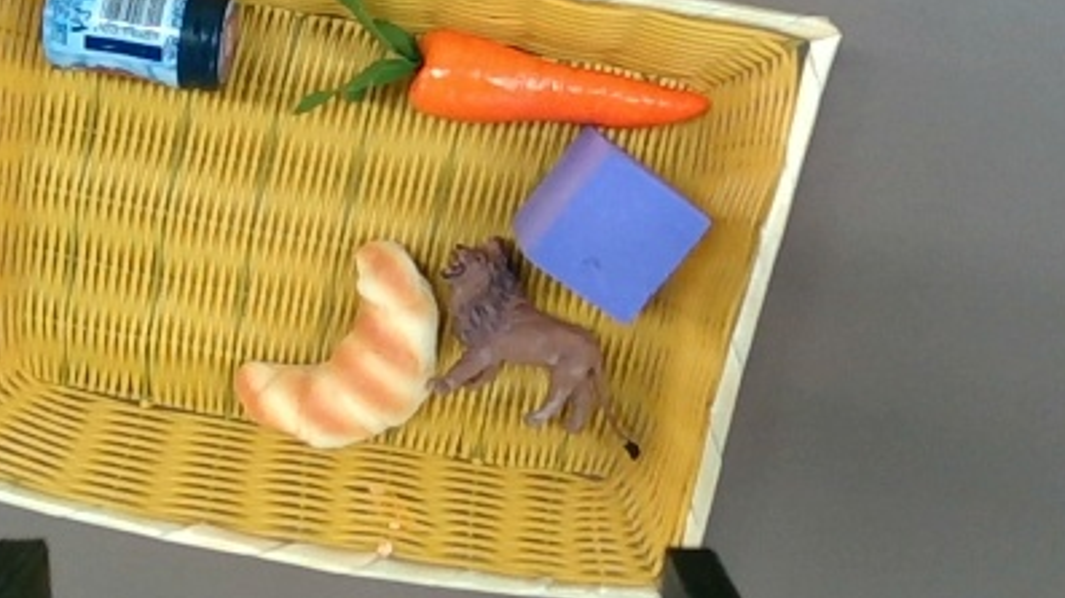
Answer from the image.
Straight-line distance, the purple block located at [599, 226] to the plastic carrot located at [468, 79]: 4 inches.
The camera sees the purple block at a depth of 18 inches.
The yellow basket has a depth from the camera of 21 inches.
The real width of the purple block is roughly 3 inches.
